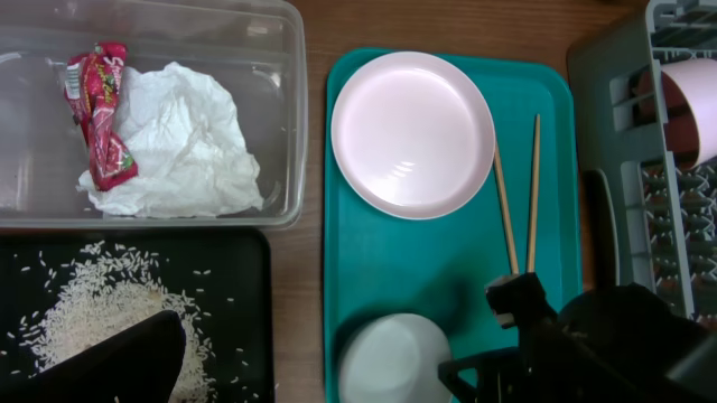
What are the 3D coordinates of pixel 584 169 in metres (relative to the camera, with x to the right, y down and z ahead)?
(0.283, -0.042, 0.456)

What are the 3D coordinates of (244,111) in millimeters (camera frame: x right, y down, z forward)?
(-121, -97, 383)

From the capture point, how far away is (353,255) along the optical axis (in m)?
0.40

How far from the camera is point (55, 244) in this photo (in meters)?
0.34

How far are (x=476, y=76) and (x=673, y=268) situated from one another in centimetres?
29.1

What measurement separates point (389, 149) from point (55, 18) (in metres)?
0.34

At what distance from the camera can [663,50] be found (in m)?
0.38

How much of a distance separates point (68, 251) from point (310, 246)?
0.752 ft

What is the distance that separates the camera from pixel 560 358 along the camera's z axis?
0.08 m

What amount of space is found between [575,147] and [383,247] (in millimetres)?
286

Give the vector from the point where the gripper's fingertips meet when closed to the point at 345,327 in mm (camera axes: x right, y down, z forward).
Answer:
(-14, 99, 291)

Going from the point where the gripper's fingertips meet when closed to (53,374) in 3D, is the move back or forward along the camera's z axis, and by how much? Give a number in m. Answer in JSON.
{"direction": "back", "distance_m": 0.034}

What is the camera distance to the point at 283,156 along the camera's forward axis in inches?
15.25

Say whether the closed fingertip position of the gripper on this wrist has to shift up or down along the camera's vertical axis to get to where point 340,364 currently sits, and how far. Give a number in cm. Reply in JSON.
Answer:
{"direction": "down", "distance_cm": 12.7}

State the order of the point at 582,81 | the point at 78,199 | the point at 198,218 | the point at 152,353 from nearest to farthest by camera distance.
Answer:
the point at 152,353, the point at 198,218, the point at 78,199, the point at 582,81

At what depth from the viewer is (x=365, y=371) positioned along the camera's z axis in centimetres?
34.7

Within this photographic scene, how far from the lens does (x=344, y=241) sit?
0.39 metres

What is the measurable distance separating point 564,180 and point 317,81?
321mm

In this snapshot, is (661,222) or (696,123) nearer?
(696,123)

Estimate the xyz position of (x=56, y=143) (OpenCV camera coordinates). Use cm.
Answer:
(-29.2, -5.7, 34.7)

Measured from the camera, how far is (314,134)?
398 mm

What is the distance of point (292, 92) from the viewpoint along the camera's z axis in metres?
0.33

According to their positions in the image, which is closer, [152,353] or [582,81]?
[152,353]

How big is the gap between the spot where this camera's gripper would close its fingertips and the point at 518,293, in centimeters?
24.1

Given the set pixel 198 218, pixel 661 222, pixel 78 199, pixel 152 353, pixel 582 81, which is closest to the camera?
pixel 152 353

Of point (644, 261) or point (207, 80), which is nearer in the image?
point (207, 80)

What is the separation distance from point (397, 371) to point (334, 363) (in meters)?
0.07
